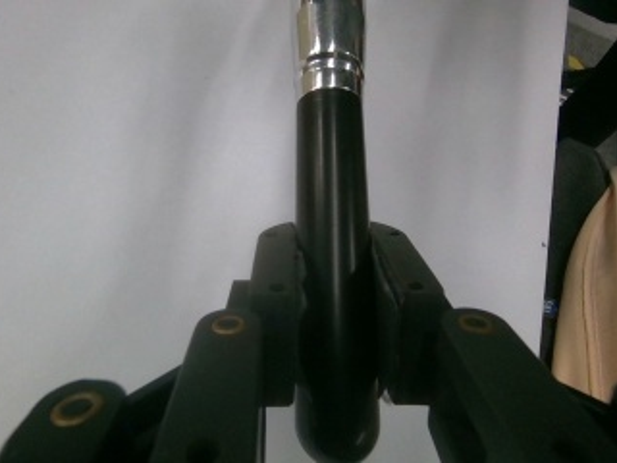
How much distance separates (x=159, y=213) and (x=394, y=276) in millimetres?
99

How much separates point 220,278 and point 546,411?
0.114 meters

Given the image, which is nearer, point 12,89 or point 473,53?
point 12,89

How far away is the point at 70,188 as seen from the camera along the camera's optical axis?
144 millimetres

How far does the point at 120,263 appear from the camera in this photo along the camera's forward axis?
0.140 m

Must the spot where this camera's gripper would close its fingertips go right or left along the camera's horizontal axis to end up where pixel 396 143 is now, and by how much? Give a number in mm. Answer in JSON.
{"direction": "right", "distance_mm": 35}

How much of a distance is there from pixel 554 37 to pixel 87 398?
296 mm

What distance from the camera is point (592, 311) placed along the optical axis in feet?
0.786

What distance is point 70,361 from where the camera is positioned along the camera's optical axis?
0.126 m

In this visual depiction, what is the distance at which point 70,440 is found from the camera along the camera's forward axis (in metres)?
0.050

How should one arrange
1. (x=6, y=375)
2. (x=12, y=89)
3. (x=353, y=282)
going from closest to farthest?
(x=353, y=282) < (x=6, y=375) < (x=12, y=89)

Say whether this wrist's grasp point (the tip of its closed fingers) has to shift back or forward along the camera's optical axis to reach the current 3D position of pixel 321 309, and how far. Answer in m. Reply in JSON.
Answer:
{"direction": "back", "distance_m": 0.025}

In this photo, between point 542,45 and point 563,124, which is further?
point 563,124

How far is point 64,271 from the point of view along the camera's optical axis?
0.440ft

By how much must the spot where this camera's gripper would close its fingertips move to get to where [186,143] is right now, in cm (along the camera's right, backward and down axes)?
(-5.3, -4.8, -4.2)

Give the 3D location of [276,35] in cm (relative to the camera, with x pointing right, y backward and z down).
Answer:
(-1.5, -19.4, -9.1)

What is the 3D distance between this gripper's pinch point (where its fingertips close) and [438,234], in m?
0.085

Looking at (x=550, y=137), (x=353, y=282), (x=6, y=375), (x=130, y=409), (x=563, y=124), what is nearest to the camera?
(x=130, y=409)

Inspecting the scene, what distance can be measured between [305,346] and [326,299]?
0.011m

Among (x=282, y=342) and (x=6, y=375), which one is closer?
(x=282, y=342)

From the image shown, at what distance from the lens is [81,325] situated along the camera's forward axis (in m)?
0.130

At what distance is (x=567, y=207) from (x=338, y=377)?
0.912 ft

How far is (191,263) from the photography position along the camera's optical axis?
0.147 meters

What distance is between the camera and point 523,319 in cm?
17.9

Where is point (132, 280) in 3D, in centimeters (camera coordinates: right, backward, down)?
(-6.0, -13.9, 1.7)

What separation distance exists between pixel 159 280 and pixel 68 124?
0.069 m

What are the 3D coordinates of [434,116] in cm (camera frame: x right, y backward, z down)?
(6.0, -20.4, -5.5)
